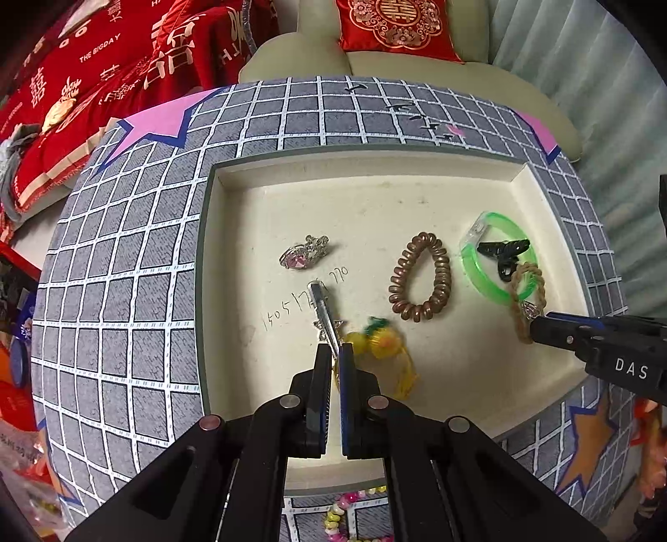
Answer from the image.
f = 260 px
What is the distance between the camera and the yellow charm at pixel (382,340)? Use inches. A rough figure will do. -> Approx. 6 in
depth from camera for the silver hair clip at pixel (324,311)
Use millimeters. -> Approx. 153 mm
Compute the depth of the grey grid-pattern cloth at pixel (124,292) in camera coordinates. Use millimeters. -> Approx. 157 mm
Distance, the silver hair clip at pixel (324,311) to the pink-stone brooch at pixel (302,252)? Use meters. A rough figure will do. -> Approx. 0.04 m
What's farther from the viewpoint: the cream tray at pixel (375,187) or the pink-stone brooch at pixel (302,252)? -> The cream tray
